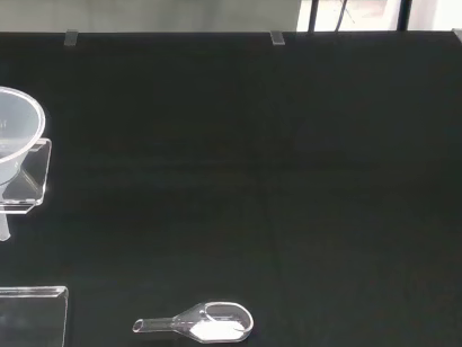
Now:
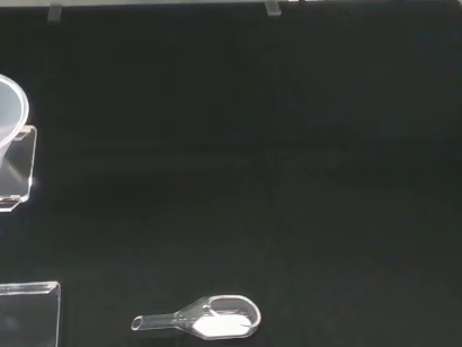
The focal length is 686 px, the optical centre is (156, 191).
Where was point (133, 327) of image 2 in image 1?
[134, 329]
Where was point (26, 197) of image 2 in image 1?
[40, 201]
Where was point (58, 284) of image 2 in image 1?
[65, 288]
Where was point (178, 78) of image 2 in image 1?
[185, 102]
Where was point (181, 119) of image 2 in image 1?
[187, 140]
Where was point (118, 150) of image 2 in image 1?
[126, 167]
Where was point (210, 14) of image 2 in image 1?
[217, 42]
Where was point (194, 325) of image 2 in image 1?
[191, 328]
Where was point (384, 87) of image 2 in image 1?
[380, 114]
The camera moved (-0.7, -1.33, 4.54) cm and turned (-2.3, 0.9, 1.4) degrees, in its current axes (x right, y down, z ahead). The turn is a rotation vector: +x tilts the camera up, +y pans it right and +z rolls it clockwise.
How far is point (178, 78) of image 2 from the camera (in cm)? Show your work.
In image 1: (185, 102)
Lens distortion: small
Without the rotation = (185, 102) rotated by (2.3, -0.9, -1.4) degrees = (172, 73)
Disparity in x = 172 - 178 = -6 px, too small to triangulate
Depth by eye ≈ 84.8 cm
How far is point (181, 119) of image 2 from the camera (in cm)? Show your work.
In image 1: (187, 140)
Lens distortion: small
Without the rotation = (187, 140) rotated by (2.3, -0.9, -1.4) degrees = (175, 112)
Disparity in y = 112 - 119 = -7 px, too small to triangulate
Depth by eye ≈ 78.5 cm
